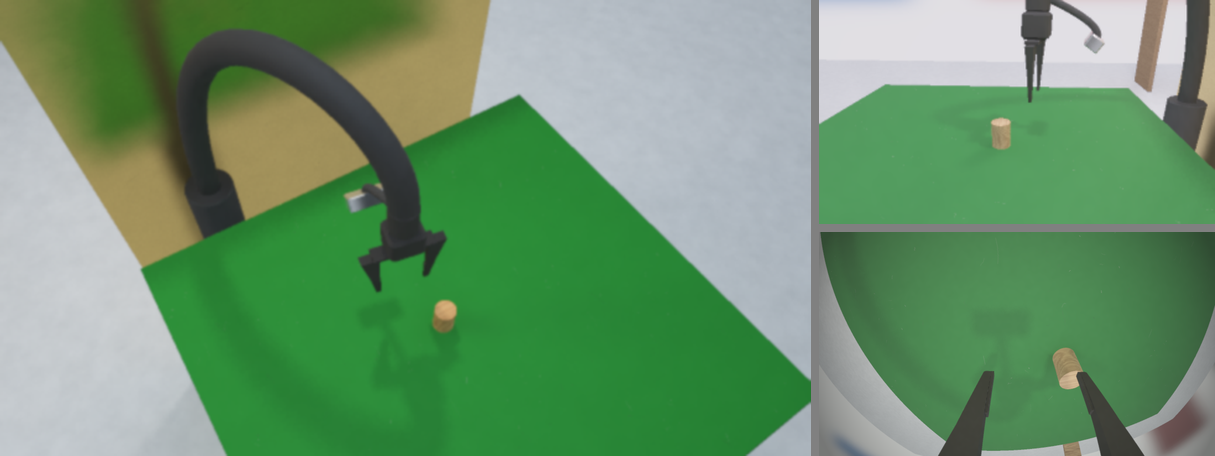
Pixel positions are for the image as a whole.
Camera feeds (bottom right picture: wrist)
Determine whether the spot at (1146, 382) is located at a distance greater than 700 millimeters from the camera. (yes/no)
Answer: No
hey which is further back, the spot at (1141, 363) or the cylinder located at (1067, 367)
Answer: The spot at (1141, 363)
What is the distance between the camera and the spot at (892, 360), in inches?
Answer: 9.1 inches
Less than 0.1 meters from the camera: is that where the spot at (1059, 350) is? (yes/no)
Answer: No
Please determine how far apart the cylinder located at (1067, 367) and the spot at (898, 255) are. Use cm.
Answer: 25.6 centimeters
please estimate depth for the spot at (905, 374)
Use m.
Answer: 0.251 meters
